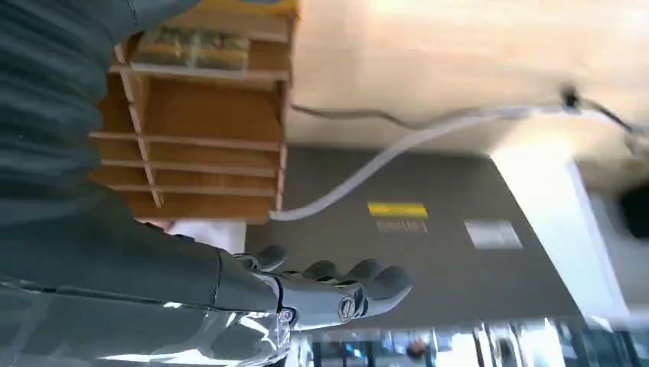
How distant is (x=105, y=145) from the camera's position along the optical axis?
247 millimetres

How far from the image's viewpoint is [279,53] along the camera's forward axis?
208mm

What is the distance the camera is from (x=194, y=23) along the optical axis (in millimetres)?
189

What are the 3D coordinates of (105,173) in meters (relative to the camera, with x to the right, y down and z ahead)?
(-0.177, -0.010, 0.264)

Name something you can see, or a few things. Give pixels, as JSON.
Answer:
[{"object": "card", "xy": [195, 47]}]

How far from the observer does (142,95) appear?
0.778ft

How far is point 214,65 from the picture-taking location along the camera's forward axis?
175mm

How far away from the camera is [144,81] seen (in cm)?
24.0

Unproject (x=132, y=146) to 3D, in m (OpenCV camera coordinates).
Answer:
(-0.146, -0.030, 0.250)

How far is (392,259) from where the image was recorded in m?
0.350

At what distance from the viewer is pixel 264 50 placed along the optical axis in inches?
8.10
